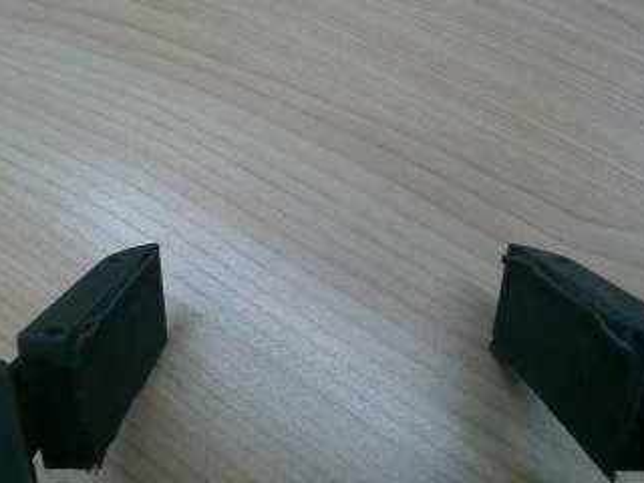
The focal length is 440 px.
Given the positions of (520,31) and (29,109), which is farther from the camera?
(520,31)

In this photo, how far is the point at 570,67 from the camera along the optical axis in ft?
0.51

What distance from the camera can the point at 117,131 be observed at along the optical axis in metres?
0.13

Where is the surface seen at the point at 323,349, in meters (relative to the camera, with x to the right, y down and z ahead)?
(0.000, 0.026, 0.105)

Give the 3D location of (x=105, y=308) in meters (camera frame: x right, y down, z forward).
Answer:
(-0.034, 0.010, 0.065)

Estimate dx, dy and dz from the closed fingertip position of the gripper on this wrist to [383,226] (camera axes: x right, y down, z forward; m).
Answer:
(0.015, -0.011, 0.009)

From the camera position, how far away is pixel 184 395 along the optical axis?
0.10 m

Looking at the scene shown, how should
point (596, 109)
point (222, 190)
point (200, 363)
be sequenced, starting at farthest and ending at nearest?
point (596, 109) > point (222, 190) > point (200, 363)

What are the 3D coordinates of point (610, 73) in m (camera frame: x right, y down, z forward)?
(0.098, -0.057, 0.154)

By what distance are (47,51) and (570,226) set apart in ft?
0.58

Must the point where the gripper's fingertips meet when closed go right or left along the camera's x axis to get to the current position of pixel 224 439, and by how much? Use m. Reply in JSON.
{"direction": "left", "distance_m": 0.023}

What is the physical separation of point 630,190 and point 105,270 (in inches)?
5.54

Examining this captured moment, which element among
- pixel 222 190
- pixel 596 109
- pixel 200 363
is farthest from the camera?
pixel 596 109

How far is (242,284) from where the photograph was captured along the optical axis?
0.11 metres

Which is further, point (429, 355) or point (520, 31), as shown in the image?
point (520, 31)

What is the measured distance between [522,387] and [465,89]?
0.310ft

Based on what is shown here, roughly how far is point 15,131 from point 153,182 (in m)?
0.05

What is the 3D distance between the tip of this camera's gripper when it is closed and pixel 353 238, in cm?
1.2

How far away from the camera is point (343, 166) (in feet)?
0.43

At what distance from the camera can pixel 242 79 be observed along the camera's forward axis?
0.14 meters

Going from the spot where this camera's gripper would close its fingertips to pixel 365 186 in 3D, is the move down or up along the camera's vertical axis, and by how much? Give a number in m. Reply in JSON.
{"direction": "up", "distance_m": 0.022}

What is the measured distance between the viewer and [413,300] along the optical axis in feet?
0.37

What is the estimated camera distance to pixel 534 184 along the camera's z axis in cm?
13.1

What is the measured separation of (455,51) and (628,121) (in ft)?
0.19

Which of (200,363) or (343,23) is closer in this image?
(200,363)

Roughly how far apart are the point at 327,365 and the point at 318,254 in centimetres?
2.9

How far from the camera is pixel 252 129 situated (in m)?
0.14
